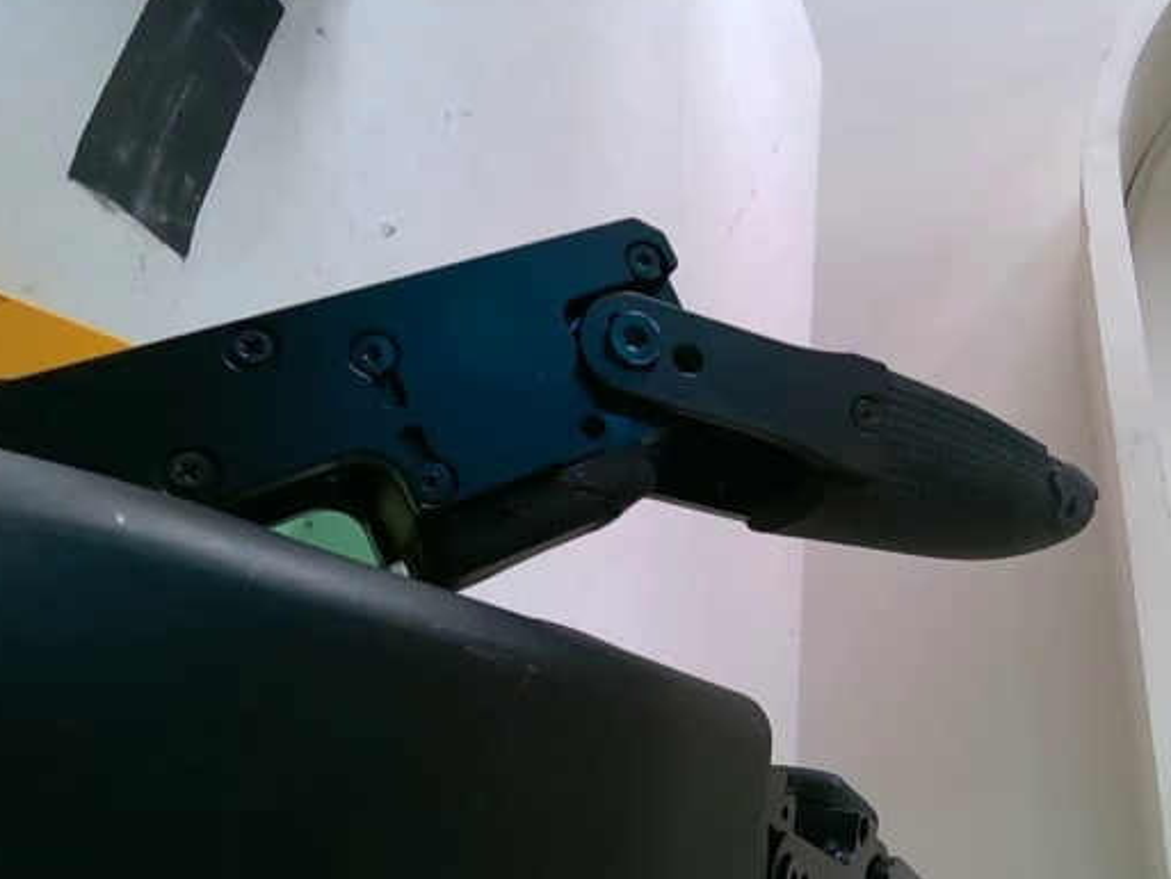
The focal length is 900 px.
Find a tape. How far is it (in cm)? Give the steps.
Pixel: (179, 85)
Endpoints: (117, 62), (238, 110)
Size in pixels = √((238 - 117)² + (110 - 62)²) = 130 px
Actual size ≈ 2.9 cm
Depth = focal length × actual size / size in pixels = 900 × 2.9 / 130 = 20.1 cm
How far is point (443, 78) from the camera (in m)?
0.312
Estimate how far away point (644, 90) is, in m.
0.491
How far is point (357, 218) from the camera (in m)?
0.263
